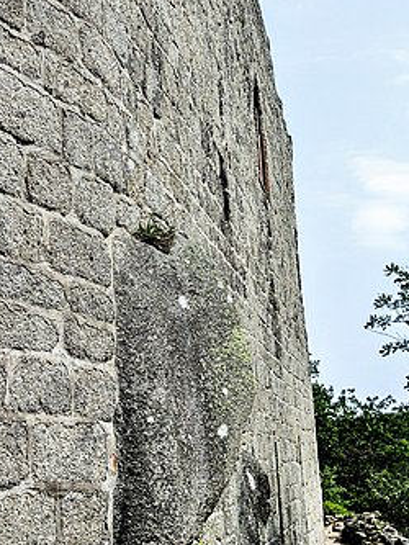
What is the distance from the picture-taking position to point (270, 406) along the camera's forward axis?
7366mm

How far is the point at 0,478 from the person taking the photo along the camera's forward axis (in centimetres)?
267

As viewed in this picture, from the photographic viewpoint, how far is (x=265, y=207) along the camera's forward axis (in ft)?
27.7

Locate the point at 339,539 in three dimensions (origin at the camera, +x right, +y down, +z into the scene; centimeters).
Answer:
(227, 450, 1543)

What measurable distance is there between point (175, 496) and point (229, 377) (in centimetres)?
92

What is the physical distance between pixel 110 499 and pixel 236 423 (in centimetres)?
119

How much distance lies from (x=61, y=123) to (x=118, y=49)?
70 cm

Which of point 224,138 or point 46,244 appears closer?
point 46,244

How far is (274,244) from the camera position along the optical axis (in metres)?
8.77

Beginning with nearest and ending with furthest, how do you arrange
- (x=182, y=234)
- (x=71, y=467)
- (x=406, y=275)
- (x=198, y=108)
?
(x=71, y=467) → (x=182, y=234) → (x=198, y=108) → (x=406, y=275)

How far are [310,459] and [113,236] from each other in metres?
7.44

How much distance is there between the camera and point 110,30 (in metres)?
3.65

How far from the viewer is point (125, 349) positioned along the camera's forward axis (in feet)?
11.0

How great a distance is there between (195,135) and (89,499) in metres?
2.67

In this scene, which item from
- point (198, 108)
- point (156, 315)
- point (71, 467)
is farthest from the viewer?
point (198, 108)

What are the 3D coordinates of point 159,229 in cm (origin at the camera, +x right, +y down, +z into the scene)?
(-20, -19, 391)

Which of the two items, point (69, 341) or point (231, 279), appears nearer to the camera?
point (69, 341)

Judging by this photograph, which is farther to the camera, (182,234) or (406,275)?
(406,275)

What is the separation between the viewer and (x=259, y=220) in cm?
785

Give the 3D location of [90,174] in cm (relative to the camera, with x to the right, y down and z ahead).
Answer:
(-43, -37, 333)

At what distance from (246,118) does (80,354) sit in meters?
4.74

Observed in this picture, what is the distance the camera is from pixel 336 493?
18.7 meters

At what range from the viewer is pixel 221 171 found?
5.98 metres
